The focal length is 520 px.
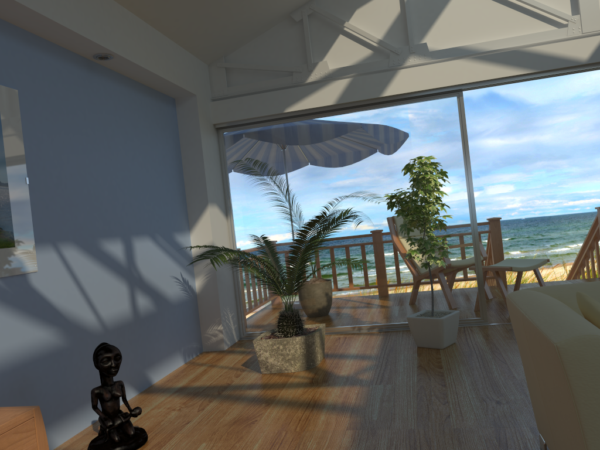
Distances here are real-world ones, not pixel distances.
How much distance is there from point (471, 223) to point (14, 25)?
11.6 feet

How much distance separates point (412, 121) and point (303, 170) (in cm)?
104

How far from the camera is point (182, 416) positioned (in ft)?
9.59

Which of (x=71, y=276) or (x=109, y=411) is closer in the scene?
(x=109, y=411)

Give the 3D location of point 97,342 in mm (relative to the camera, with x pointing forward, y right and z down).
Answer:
(3095, -1206, 700)

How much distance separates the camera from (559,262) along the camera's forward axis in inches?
402

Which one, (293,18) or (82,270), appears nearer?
(82,270)

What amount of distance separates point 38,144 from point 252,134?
2.26m

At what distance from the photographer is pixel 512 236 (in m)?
10.5

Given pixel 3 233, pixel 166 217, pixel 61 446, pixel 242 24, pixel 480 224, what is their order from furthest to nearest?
pixel 480 224 → pixel 242 24 → pixel 166 217 → pixel 61 446 → pixel 3 233

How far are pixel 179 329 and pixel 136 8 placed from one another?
237 centimetres

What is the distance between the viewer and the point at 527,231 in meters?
10.4

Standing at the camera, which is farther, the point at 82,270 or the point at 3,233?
the point at 82,270

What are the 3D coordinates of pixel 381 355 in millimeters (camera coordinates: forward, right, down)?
(3732, 587, 941)

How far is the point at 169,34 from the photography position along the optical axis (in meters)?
3.98

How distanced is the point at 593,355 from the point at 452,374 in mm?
1936

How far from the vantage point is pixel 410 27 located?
14.3 ft

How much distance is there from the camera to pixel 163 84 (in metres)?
4.04

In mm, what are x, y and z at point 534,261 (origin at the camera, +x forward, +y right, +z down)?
(4905, 2210, 346)

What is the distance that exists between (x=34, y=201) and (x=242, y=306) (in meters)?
2.47

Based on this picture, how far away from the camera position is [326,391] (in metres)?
3.09

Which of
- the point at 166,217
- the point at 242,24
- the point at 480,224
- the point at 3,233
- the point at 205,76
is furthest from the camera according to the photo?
the point at 480,224

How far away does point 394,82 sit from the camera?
437cm
